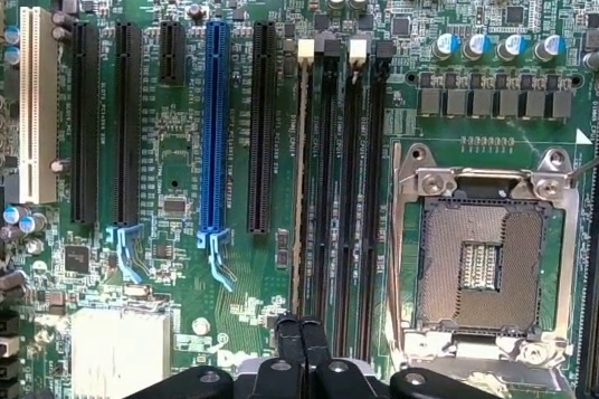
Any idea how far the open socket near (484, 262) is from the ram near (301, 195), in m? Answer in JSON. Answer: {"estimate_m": 0.084}
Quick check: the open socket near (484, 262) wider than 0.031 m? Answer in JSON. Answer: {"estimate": true}
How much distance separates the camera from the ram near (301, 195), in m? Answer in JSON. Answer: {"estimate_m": 0.193}
